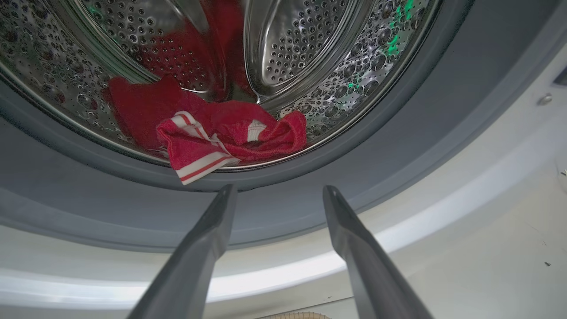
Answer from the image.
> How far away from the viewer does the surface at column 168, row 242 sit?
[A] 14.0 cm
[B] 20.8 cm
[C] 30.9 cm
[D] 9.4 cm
A
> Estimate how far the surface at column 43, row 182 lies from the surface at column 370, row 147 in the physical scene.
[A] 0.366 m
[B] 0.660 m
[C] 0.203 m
C
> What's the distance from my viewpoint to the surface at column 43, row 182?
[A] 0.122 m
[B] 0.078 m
A
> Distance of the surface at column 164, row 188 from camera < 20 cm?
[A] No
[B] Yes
B
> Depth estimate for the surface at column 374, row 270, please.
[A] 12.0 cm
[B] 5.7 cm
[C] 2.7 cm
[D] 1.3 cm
B
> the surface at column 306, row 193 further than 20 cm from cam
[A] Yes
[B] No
B
